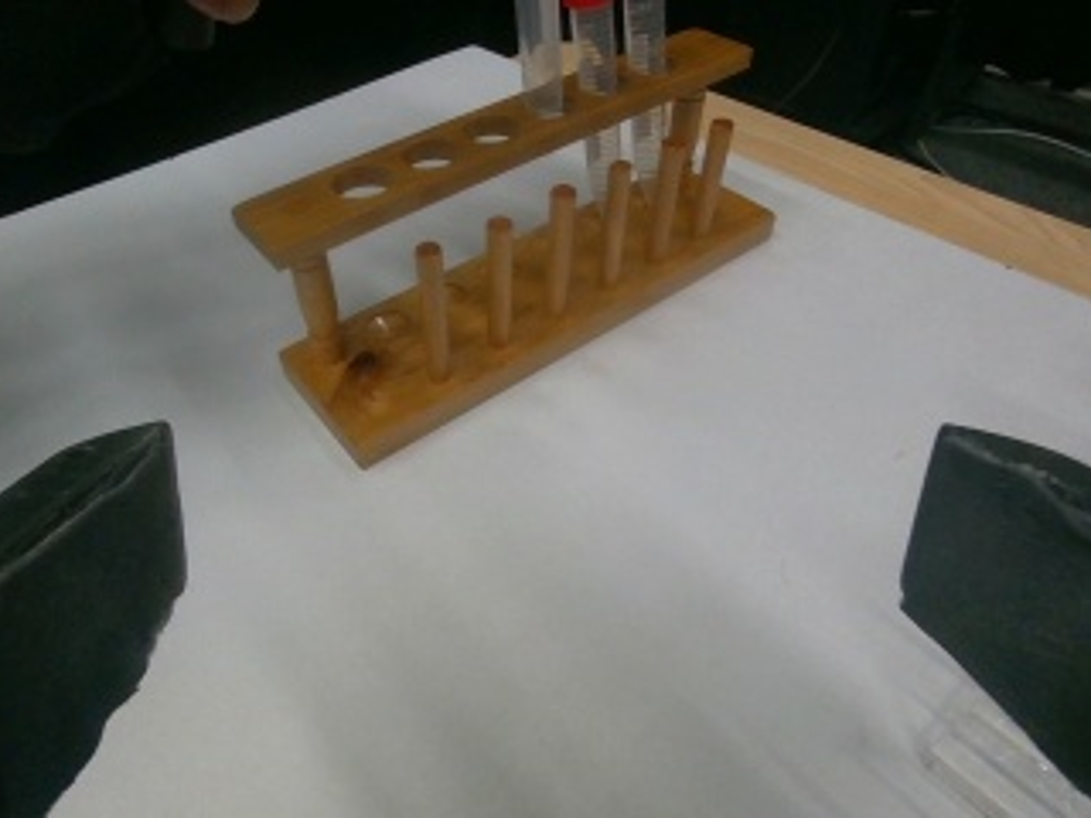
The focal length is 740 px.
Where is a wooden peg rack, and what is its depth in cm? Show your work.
Pixel: (393, 366)
Endpoints: (306, 332), (719, 172)
Apparent span = √((719 − 306)² + (332 − 172)²) = 443 px
Actual span ≈ 19.2 cm
Depth = focal length × actual span / apparent span = 740 × 19.2 / 443 = 32.1 cm
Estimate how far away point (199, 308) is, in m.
0.362
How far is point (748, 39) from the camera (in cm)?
137.9
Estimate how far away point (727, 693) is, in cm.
21.7
